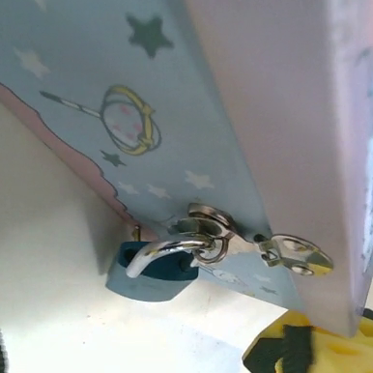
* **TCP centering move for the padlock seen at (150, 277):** right by 2 mm and up by 7 mm
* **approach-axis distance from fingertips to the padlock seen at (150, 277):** 22 mm
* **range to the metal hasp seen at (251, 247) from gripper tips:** 38 mm
